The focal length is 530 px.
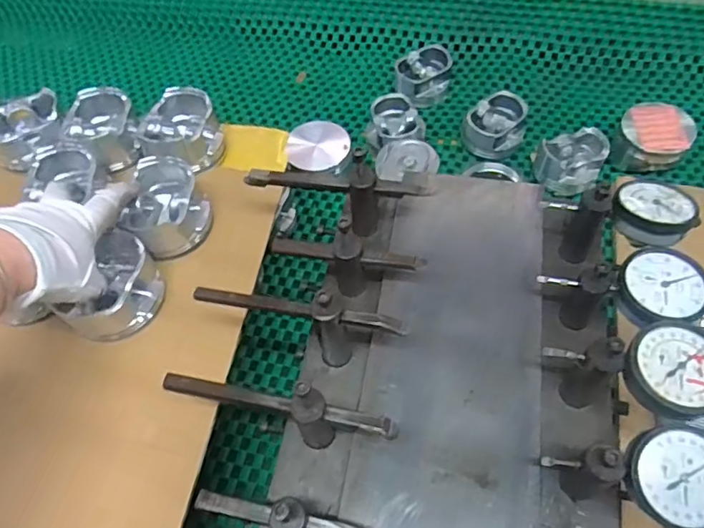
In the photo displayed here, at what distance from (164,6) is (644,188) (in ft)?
2.557

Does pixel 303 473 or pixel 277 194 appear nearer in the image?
pixel 303 473

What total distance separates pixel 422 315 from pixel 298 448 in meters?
0.131

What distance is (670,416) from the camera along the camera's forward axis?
29.2cm

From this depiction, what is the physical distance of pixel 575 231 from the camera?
1.321 ft

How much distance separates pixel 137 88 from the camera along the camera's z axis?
0.821 meters

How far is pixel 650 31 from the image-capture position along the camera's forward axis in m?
0.733

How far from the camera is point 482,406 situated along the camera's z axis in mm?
359

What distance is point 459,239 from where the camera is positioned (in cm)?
43.6

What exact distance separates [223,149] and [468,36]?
0.444 metres

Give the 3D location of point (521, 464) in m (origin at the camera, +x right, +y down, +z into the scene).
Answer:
(0.107, 0.127, 0.336)

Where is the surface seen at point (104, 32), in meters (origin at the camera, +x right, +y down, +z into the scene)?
(-0.409, -0.382, 0.879)

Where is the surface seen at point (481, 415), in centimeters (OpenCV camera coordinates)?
(8.6, 10.1, 35.6)

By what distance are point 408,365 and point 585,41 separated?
0.613m

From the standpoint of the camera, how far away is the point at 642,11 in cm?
71.7

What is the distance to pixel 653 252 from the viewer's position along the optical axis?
14.21 inches

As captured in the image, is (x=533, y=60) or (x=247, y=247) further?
(x=533, y=60)

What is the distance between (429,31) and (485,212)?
0.463 metres

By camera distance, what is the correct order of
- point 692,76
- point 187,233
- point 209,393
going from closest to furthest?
point 209,393
point 187,233
point 692,76

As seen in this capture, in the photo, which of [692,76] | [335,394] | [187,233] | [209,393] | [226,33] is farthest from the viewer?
[226,33]

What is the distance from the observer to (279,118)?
75.6 centimetres

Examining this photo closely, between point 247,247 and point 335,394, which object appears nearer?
point 335,394

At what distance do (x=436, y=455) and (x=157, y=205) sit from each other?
33.0 cm
